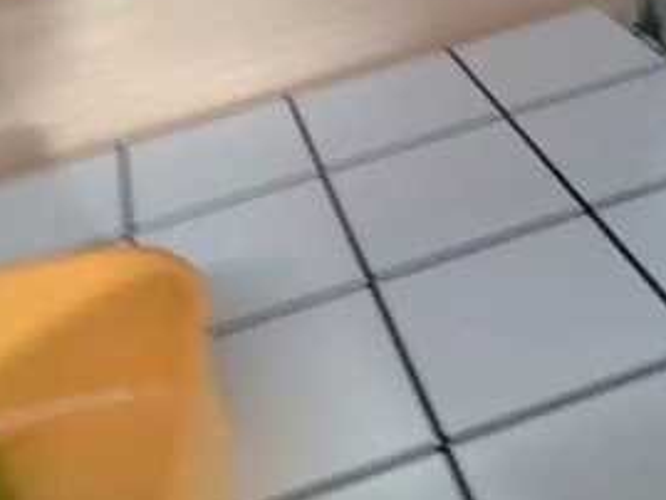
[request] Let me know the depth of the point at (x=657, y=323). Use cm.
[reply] 35.3 cm
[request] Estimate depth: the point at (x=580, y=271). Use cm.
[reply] 38.8 cm
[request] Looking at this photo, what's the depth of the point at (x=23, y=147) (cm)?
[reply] 57.1 cm
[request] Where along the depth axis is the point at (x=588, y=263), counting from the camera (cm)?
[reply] 39.0 cm
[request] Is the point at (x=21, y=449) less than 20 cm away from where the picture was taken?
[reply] No
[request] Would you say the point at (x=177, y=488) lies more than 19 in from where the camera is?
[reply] No
